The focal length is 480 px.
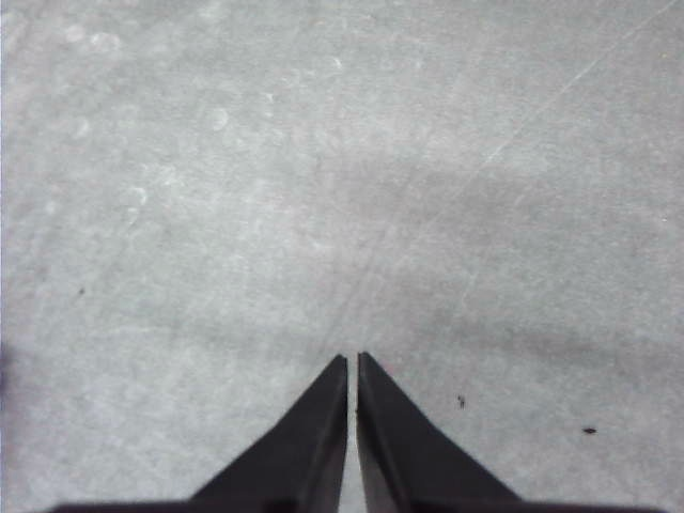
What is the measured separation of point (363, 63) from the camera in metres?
0.278

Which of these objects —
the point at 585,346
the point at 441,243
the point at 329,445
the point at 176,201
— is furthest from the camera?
the point at 176,201

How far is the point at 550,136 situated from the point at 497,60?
5.5 centimetres

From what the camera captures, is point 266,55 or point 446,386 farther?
point 266,55

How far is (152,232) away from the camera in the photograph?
0.256 metres

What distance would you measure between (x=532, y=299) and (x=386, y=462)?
6.56 inches

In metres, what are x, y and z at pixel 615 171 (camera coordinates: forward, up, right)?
(0.240, 0.041, 0.130)

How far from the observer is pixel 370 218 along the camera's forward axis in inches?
9.68

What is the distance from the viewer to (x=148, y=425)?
0.732 feet

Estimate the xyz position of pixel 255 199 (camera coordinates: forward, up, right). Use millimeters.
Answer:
(256, 30, -51)

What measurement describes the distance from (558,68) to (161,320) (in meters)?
0.246

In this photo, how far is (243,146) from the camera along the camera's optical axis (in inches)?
10.55

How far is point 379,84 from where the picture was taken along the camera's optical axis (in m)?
0.272

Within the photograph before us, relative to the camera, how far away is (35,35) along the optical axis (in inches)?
12.36

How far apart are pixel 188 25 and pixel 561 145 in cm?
23.2

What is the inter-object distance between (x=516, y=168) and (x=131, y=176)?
207 millimetres

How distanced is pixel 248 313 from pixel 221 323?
0.014 m

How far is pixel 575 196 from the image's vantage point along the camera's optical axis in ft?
0.782

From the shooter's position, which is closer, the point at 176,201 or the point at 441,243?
the point at 441,243

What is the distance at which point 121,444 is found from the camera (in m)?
0.222

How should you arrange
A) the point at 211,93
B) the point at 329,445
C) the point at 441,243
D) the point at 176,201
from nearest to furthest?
the point at 329,445, the point at 441,243, the point at 176,201, the point at 211,93

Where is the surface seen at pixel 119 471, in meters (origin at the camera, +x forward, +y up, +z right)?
(0.217, -0.097, -0.104)

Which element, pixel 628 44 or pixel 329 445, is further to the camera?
pixel 628 44
